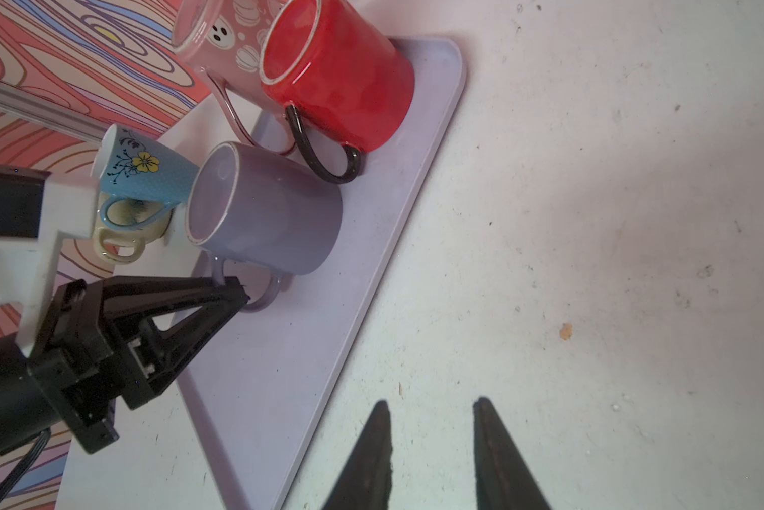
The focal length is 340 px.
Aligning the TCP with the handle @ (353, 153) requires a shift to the left.
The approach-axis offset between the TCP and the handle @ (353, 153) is 0.207 m.
